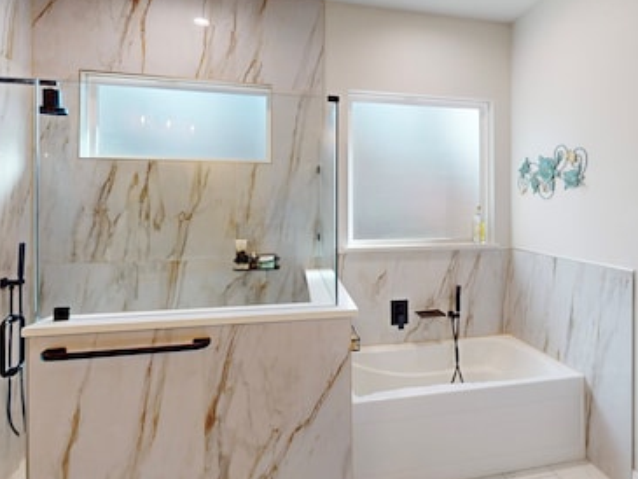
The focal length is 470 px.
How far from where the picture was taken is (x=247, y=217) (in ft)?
8.94

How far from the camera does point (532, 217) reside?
9.97 ft

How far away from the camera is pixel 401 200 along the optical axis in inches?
133

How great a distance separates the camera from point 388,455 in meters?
2.28

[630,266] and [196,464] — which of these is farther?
[630,266]

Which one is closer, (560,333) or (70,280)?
(70,280)

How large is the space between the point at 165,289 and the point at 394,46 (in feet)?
7.22

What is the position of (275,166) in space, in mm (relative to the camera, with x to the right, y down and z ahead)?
(-236, -416, 2801)

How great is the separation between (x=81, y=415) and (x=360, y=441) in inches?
48.4

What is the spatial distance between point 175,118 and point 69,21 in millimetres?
767

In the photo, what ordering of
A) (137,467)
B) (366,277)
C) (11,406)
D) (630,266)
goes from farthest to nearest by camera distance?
(366,277) → (11,406) → (630,266) → (137,467)

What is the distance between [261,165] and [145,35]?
106 centimetres

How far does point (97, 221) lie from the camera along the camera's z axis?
248 cm

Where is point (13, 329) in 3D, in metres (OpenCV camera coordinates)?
(-1.57, 0.48, 2.63)

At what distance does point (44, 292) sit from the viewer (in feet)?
6.49

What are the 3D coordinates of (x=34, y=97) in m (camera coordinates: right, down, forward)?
(-1.35, -0.68, 2.48)

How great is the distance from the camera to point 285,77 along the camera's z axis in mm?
3140

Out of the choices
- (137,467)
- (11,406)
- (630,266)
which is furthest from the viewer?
(11,406)

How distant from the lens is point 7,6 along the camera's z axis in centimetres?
271

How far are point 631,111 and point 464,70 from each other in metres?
1.37

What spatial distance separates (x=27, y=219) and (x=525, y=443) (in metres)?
2.86

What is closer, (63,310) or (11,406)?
(63,310)

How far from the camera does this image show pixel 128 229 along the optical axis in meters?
2.60
